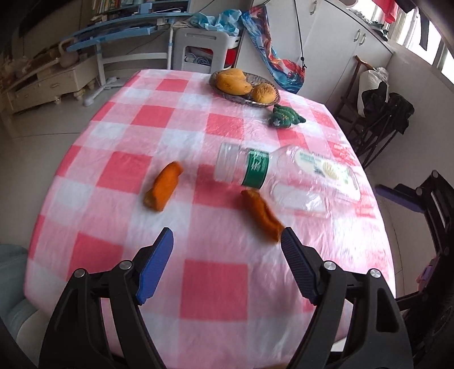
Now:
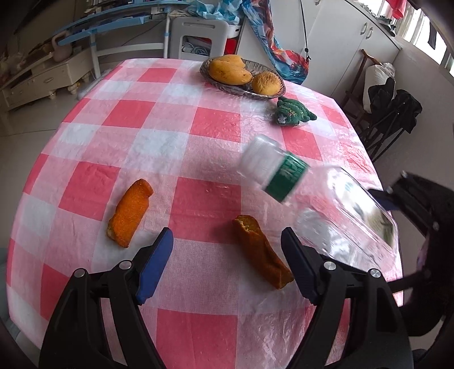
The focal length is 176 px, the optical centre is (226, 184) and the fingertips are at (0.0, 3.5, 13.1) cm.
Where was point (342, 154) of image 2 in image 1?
[329, 150]
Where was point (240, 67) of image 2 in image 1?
[242, 80]
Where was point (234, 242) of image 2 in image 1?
[243, 208]
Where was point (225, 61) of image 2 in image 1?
[229, 75]
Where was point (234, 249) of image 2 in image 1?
[243, 213]
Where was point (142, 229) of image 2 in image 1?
[174, 198]
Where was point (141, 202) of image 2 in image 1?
[174, 178]
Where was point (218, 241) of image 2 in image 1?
[231, 207]
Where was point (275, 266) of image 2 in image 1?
[275, 224]
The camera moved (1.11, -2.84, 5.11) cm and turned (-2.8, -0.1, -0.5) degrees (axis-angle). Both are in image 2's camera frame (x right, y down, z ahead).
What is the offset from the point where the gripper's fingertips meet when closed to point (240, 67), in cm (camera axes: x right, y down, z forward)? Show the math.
Match in image 1: (242, 80)
Lens distortion: too large to triangulate
Estimated depth ~ 23.5 cm
Right of the camera ~ 2.4 cm
Down from the camera ~ -18.7 cm
Offset = (right, down, depth) - fingertips = (2.4, -18.7, 23.5) - (0.0, 3.5, 13.1) = (2.4, -22.2, 10.4) cm
Between the fingers? no
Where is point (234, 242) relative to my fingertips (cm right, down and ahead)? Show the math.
Match in image 1: (243, 208)
Lens distortion: small
Without the rotation = (243, 208) rotated by (2.8, 0.1, 0.5) degrees = (243, 199)
Parallax in y = 199 - 242 = -43 px
Pixels from centre = 199 - 184 = 15 px
Depth = (focal length * move down - pixels from centre * move ahead) / parallax = (176 * (-2.84) - 15 * 5.11) / (-43) = (-499.84 - 76.65) / (-43) = -576.49 / (-43) = 13.4 cm
Right of the camera ~ 0.7 cm
Down from the camera ~ 4.6 cm
Offset = (right, down, depth) - fingertips = (0.7, 4.6, 13.4) - (0.0, 3.5, 13.1) = (0.7, 1.1, 0.3) cm
Between the fingers? maybe
